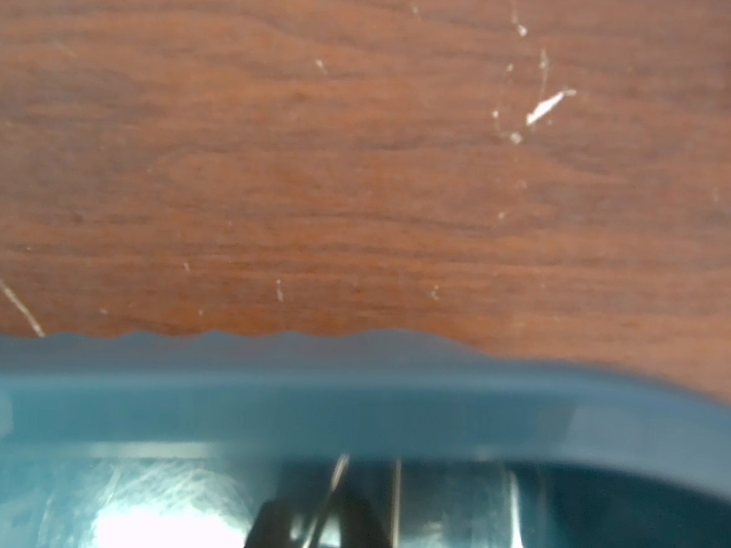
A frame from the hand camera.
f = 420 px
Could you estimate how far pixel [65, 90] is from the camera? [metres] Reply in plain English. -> It's 0.085 meters away.
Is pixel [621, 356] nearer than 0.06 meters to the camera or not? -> No
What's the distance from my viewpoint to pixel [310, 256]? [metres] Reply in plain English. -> 0.097 meters.
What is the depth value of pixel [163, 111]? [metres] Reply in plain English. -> That's 0.089 meters.
